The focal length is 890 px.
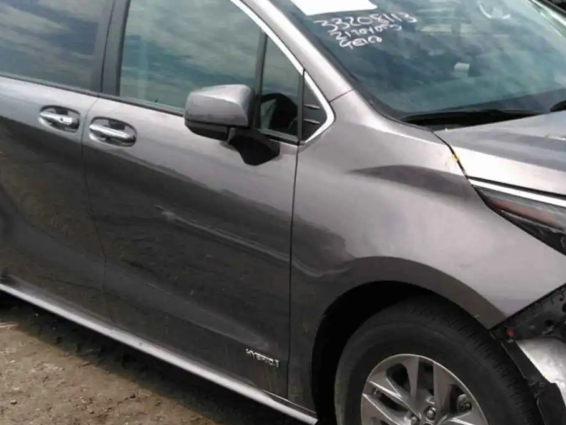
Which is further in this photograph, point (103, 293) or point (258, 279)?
point (103, 293)

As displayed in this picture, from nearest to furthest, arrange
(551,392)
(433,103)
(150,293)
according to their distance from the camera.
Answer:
(551,392) → (433,103) → (150,293)

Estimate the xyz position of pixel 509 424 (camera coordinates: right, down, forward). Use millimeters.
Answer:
(618, 579, 2371)

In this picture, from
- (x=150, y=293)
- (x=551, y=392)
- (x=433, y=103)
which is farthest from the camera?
(x=150, y=293)

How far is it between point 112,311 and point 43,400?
57 centimetres

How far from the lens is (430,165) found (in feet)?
8.39

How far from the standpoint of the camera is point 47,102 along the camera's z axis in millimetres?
3932

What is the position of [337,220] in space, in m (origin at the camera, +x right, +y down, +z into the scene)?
(0.17, 0.03, 2.74)

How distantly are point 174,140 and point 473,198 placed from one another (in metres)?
1.28

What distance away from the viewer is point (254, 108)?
304cm

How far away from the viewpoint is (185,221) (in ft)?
10.7

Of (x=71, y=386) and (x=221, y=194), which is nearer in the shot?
(x=221, y=194)

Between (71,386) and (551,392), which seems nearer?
(551,392)

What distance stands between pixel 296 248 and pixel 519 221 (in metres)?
0.80

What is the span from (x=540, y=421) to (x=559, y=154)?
29.1 inches

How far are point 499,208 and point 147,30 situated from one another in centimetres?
177

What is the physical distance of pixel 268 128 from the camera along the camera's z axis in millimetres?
3017

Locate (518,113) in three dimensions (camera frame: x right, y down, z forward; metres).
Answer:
(0.77, -0.32, 2.85)

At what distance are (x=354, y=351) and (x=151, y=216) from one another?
104 cm

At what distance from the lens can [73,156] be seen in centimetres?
376

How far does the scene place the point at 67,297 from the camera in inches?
161

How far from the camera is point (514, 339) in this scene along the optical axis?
2.32 metres

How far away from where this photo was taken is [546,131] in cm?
262
